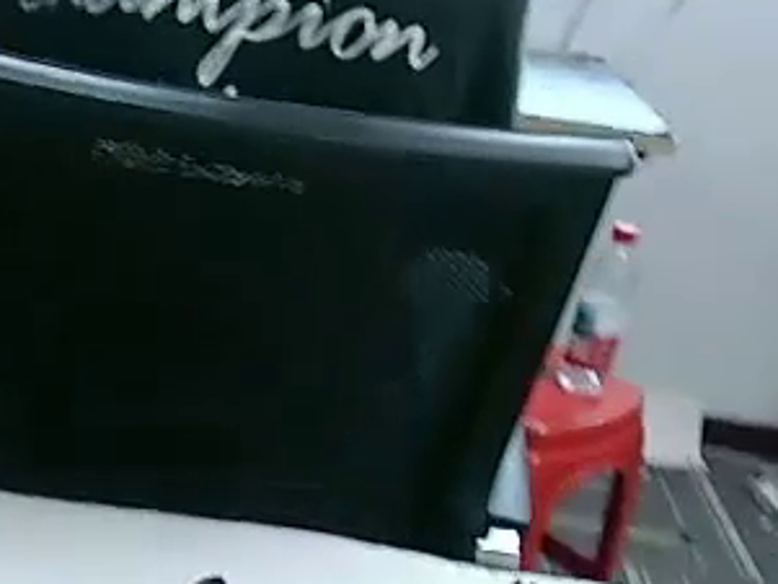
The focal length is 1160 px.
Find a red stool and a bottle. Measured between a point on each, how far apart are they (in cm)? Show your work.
Red stool: at (577, 438), depth: about 142.0 cm
Bottle: at (606, 295), depth: about 139.8 cm
Difference in the image plane: about 17.3 cm
Depth difference = 142.0 - 139.8 = 2.2 cm
Straight-line distance = sqrt(difference in the image plane^2 + depth difference^2) = sqrt(17.3^2 + 2.2^2) = 17.4 cm
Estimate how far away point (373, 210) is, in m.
0.557
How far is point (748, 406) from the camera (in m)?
2.227
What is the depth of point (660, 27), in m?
1.918
